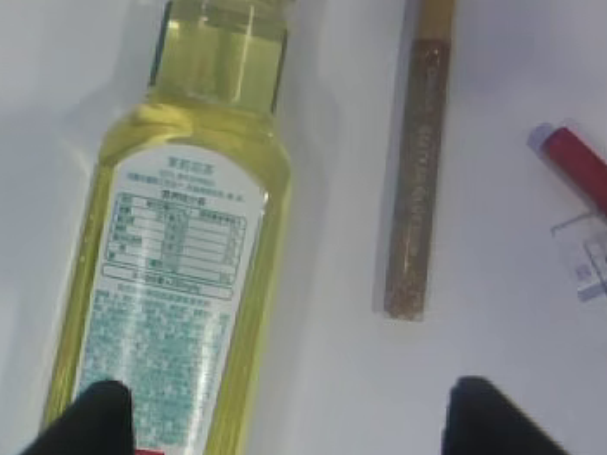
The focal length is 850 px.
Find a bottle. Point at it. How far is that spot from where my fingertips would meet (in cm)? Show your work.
Where the fingertips would meet: pixel (290, 438), depth ≈ 12.0 cm
Bottle: pixel (182, 279), depth ≈ 23.9 cm
Ahead = object depth − fingertip depth = 23.9 − 12.0 = 11.9 cm
Right of the fingertips ≈ -2.8 cm
Down from the fingertips ≈ -1.3 cm
Distance = √(ahead² + right² + down²) = √(11.9² + (-2.8)² + (-1.3)²) = 12.3 cm
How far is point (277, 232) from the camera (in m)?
0.253
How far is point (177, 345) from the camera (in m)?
0.239
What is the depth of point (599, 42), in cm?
31.6
